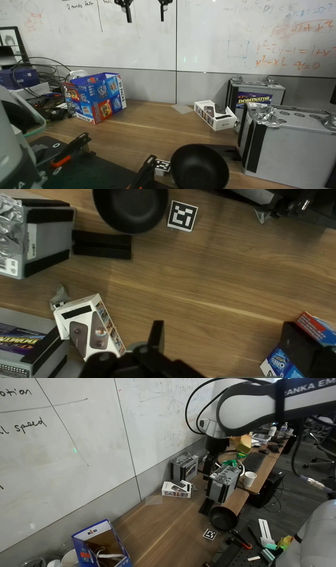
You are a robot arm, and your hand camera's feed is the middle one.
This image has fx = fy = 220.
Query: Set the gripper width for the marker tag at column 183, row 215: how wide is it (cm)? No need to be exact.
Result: 7 centimetres.
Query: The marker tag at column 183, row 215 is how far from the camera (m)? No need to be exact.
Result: 0.56 metres.
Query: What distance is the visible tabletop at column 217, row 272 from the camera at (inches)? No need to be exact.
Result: 25 inches.
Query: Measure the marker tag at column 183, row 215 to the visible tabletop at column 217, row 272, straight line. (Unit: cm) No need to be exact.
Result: 18 centimetres.
